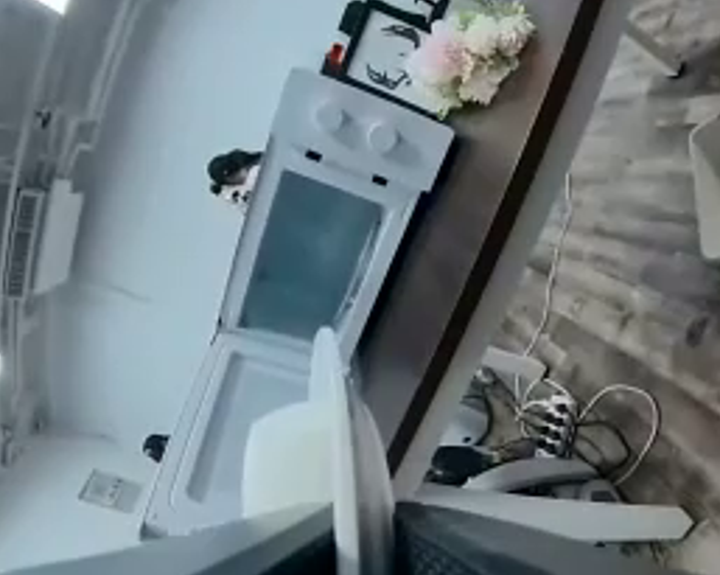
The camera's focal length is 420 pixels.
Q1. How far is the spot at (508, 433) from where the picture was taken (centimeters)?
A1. 145.0

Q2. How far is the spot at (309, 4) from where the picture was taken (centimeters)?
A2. 336.8

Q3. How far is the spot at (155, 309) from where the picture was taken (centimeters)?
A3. 411.4

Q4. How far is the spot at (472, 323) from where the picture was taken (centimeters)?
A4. 45.9

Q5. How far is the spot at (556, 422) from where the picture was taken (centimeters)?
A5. 118.1

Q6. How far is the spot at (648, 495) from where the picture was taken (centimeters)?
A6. 82.7

